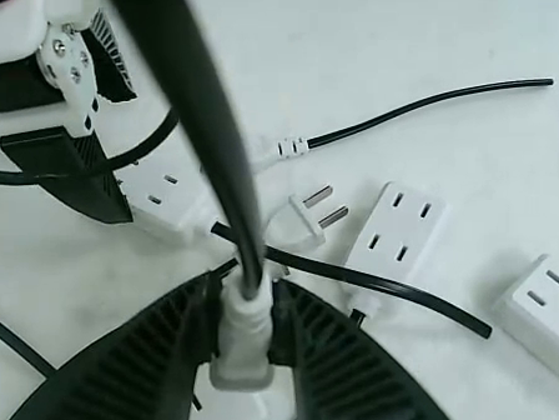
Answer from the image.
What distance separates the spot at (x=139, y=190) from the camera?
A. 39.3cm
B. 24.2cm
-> B
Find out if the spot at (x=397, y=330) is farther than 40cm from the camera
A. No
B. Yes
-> A
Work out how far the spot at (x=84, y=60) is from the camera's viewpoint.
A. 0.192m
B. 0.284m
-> A
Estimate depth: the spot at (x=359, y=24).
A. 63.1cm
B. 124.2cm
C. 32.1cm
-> C
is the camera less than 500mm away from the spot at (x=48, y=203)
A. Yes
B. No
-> A
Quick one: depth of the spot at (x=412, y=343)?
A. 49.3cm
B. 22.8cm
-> B
